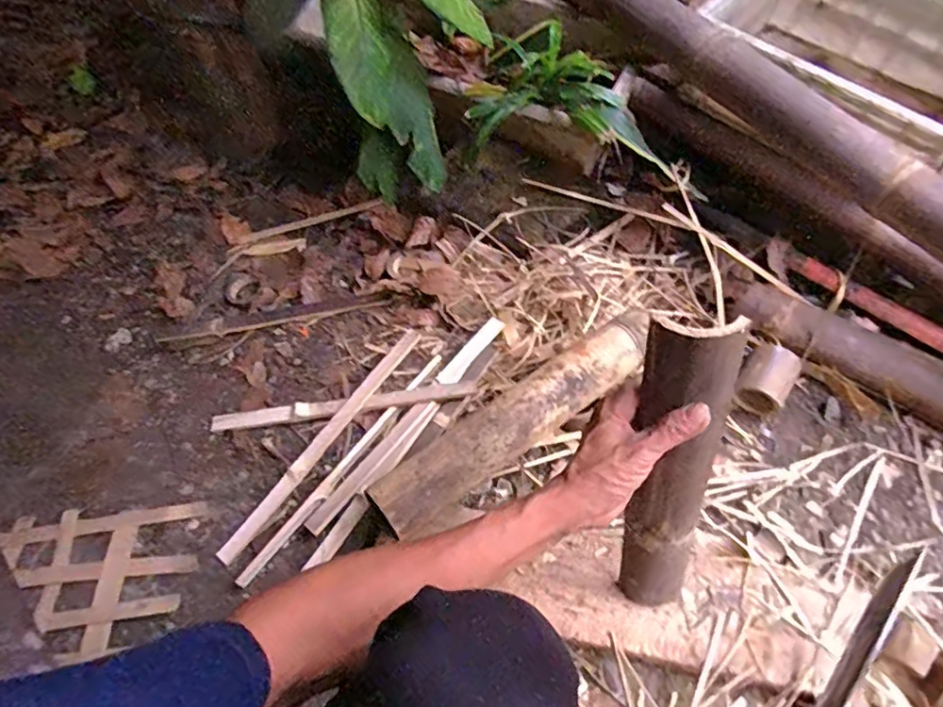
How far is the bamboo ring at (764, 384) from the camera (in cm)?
81.9
